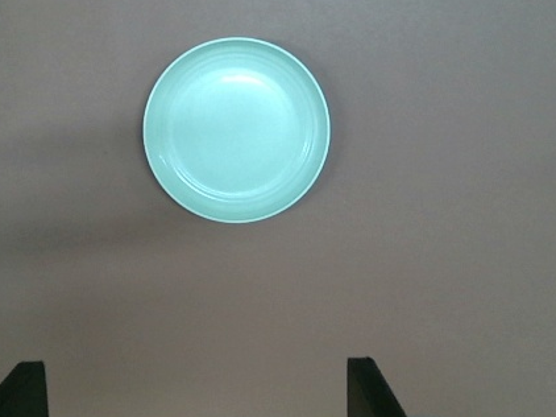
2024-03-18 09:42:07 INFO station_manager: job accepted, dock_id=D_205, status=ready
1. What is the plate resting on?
The plate is resting on a plain, flat surface.
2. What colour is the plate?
The plate is a pale mint green.
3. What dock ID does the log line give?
The log line gives the dock ID as D_205.
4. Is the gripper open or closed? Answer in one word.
Open
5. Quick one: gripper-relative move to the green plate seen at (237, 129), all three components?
I'd say 1.2 cm to the right, 5.5 cm up and 40.1 cm forward.
